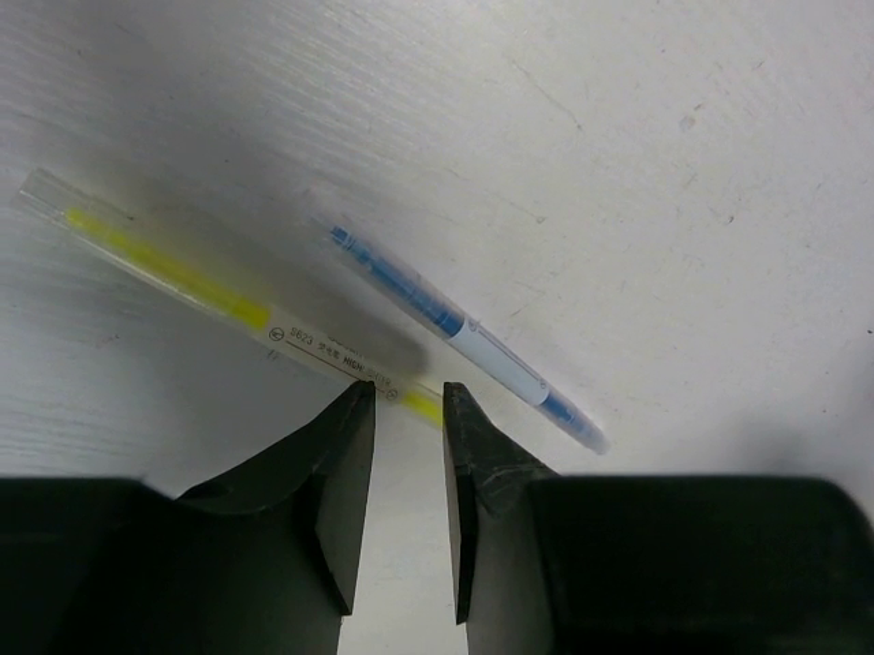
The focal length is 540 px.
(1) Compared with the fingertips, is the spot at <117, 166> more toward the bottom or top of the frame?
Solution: Top.
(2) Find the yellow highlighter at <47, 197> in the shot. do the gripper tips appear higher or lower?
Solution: Lower.
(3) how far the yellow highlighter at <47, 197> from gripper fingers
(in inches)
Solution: 3.7 inches.
